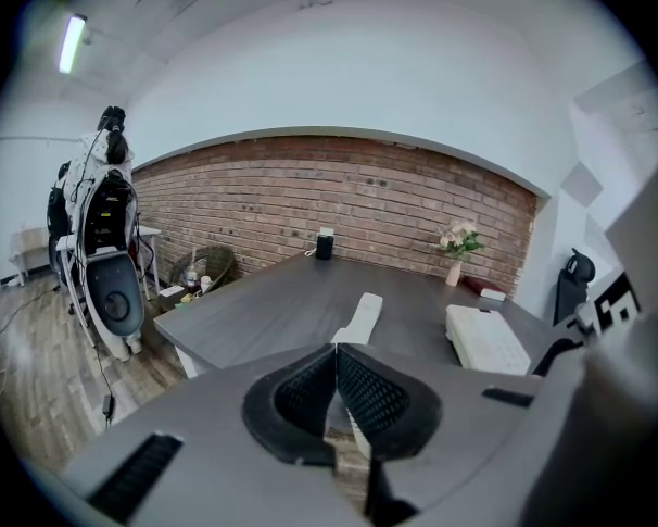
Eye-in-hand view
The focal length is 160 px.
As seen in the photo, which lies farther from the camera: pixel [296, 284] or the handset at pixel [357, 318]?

pixel [296, 284]

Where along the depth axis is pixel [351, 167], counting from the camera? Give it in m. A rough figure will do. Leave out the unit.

0.81

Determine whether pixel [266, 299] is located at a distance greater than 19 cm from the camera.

Yep.

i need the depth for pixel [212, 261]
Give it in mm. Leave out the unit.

1055

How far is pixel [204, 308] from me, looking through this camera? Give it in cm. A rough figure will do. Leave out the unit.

29

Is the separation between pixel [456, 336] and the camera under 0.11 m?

Nope.

